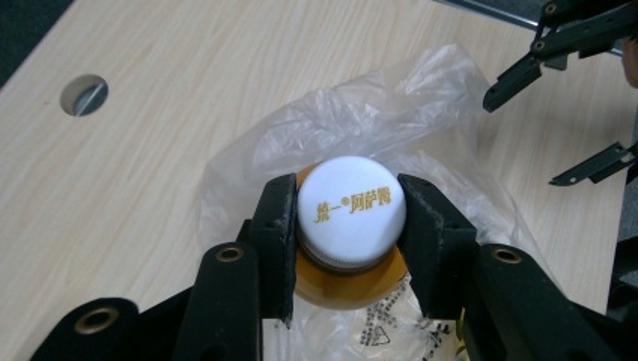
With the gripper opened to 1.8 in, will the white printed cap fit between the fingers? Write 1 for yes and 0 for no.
1
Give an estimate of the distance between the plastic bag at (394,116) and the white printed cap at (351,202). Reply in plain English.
The distance separating the plastic bag at (394,116) and the white printed cap at (351,202) is roughly 7.6 in.
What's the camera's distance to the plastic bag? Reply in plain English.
The plastic bag has a depth from the camera of 10.6 in.
